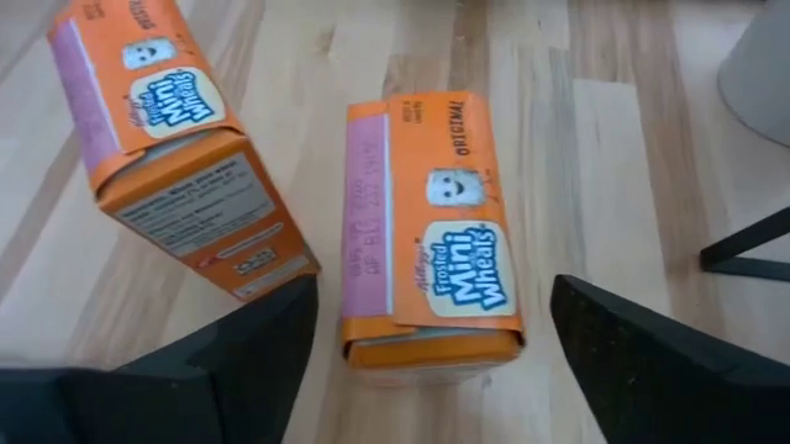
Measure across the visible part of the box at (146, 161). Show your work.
Physical size ≈ 4.0 cm
Endpoints: (93, 191), (234, 115)
Size in the image = √((234 - 93)² + (191 - 115)²) = 160 px
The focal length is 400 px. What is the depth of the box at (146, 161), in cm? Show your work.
Distance from the camera = focal length · physical size / size in the image = 400 · 4.0 / 160 = 10.0 cm
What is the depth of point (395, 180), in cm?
9.7
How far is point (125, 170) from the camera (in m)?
0.102
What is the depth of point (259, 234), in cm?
15.1
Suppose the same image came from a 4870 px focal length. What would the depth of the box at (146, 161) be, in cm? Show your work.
Distance from the camera = focal length · physical size / size in the image = 4870 · 4.0 / 160 = 121.8 cm
